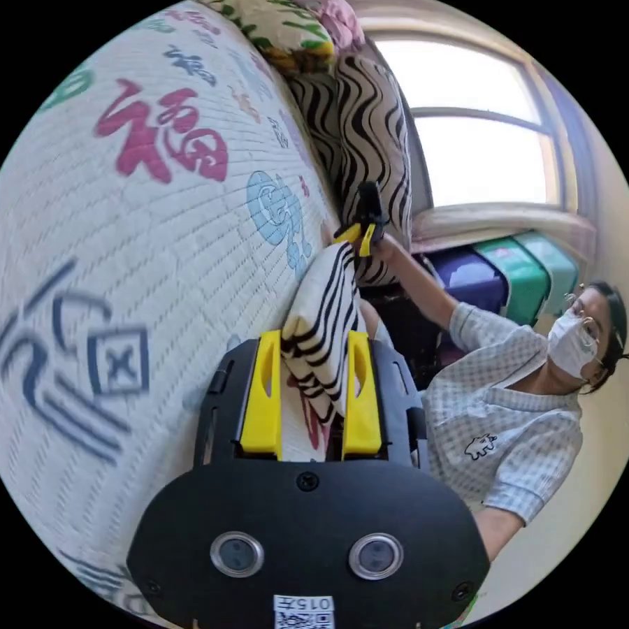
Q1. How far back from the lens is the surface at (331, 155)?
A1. around 66.2 cm

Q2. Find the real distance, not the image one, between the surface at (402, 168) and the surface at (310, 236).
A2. around 58.7 cm

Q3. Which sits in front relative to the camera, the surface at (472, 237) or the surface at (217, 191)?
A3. the surface at (217, 191)

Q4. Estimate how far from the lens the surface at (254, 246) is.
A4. around 16.7 cm

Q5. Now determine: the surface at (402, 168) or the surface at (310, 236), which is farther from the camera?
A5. the surface at (402, 168)

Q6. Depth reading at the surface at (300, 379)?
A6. around 19.8 cm

